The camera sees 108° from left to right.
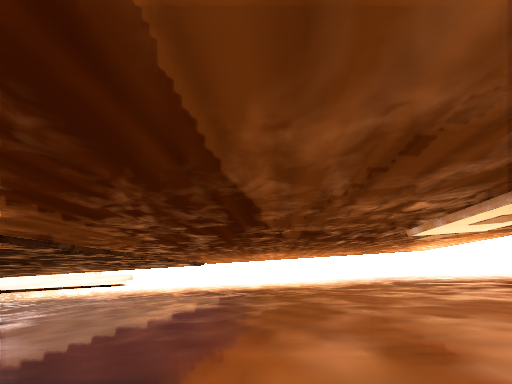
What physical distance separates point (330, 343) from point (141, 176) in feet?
0.429

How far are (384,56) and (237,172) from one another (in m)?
0.087

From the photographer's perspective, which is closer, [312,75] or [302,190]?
[312,75]

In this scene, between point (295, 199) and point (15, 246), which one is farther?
point (15, 246)

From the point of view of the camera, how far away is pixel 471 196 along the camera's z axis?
0.183 metres

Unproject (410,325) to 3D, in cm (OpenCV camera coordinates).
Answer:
(6.8, 5.9, 8.2)

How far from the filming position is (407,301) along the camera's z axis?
0.467 ft

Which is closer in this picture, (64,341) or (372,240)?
(64,341)

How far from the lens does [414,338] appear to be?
6.6cm

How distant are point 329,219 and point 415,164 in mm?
128

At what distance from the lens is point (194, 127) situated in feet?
0.274

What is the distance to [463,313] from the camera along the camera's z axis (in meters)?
0.098

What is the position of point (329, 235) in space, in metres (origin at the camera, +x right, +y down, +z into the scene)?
(0.134, 0.079, 0.338)

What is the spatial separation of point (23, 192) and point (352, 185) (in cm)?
24.3

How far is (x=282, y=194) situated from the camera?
0.157m

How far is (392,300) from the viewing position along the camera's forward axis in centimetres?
15.1

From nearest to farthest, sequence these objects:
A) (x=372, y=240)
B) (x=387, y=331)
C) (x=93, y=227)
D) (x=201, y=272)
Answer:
(x=387, y=331)
(x=93, y=227)
(x=372, y=240)
(x=201, y=272)

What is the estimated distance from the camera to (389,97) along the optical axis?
2.90 inches

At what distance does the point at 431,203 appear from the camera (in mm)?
198

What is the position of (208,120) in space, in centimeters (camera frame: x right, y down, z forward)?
(-2.1, -3.1, 8.0)

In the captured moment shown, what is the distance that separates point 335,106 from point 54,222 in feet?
0.929

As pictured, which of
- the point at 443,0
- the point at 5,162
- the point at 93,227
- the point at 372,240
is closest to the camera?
the point at 443,0

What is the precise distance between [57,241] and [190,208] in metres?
0.265
